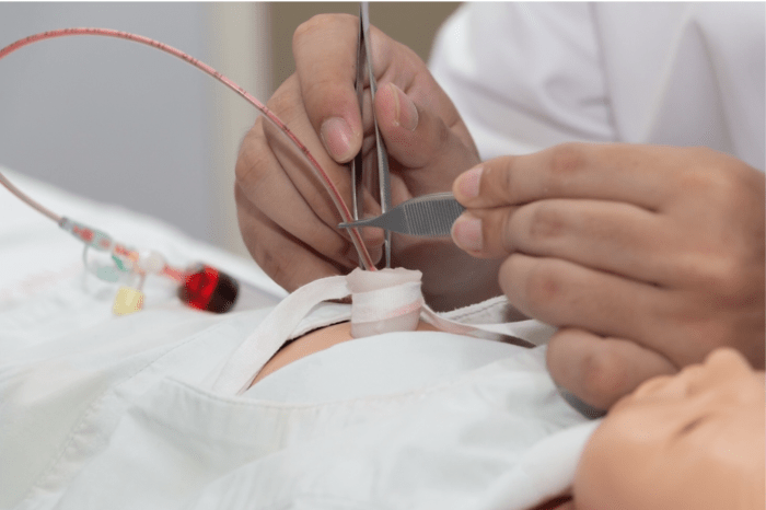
[request] Report the depth value at the serrated forceps handle seen at 418,217.
[reply] 0.326 metres.
[request] From where this photo was taken, how far away is point 281,400?
[reply] 0.312 metres.
[request] By how much does the camera's distance to point 490,243 exceed its distance to point 740,334?
[reply] 0.047 metres.
[request] How far back from the lens is point 684,261?
[reply] 0.252 metres.
